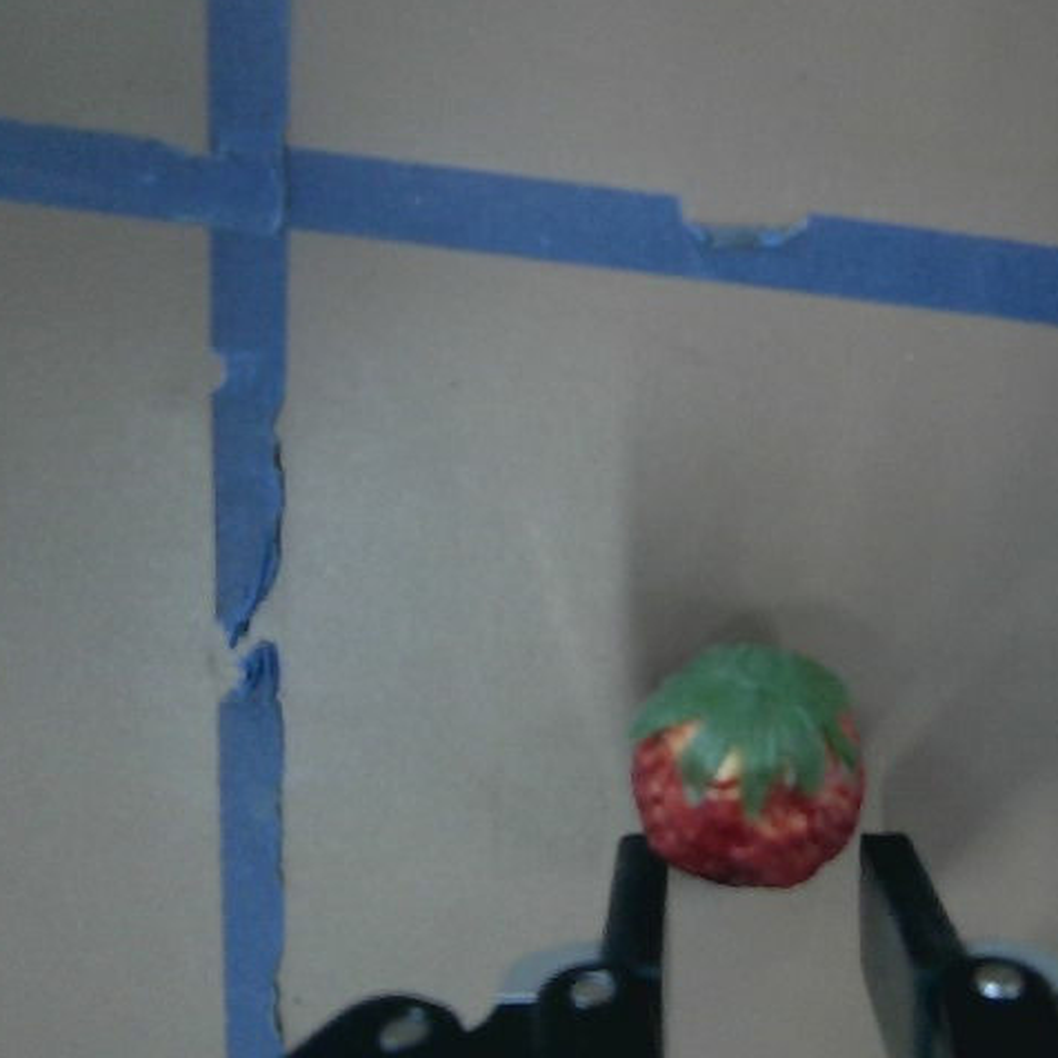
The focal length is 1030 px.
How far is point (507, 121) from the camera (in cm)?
12.8
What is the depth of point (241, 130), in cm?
12.8
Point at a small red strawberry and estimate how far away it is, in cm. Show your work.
Position in the image: (750, 779)
Opposite edges: (747, 645), (747, 883)
Span in pixels = 883 - 645 = 238 px
Physical span ~ 3.3 cm
Depth = focal length * physical span / span in pixels = 1030 * 3.3 / 238 = 14.3 cm
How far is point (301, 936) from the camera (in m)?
0.167
